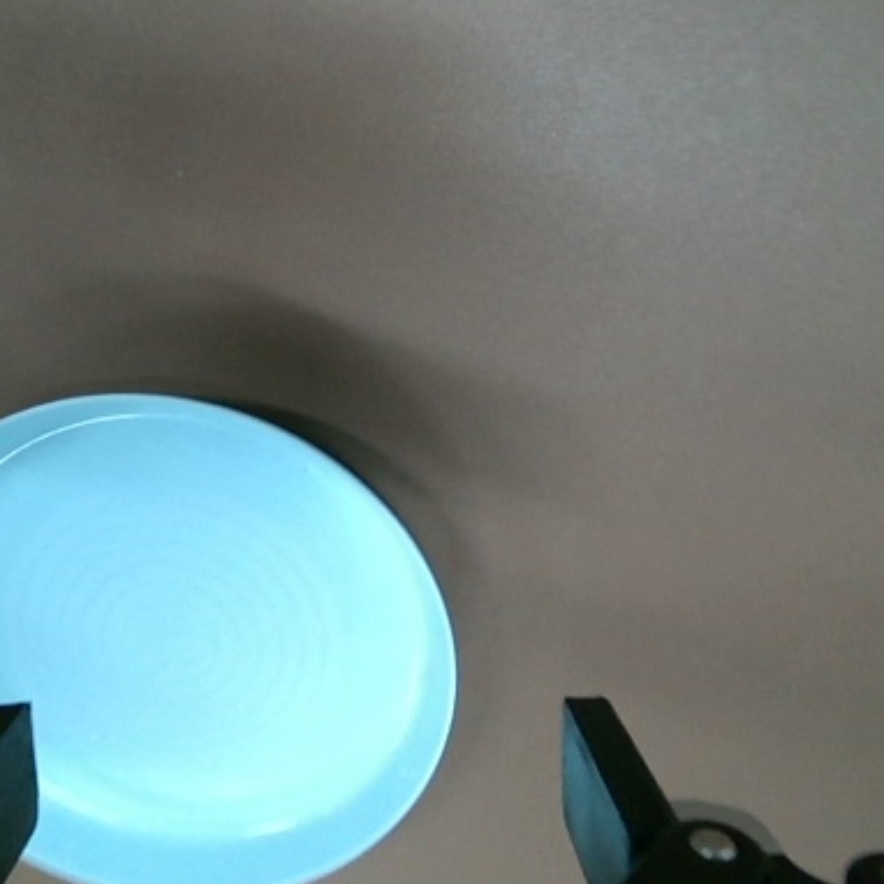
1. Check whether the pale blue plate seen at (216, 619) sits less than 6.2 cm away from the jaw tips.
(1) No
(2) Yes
1
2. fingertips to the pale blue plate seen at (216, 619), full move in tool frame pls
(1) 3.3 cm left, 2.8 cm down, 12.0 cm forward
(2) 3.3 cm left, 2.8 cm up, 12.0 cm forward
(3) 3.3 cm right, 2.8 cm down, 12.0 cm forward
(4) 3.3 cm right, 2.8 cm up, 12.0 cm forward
1
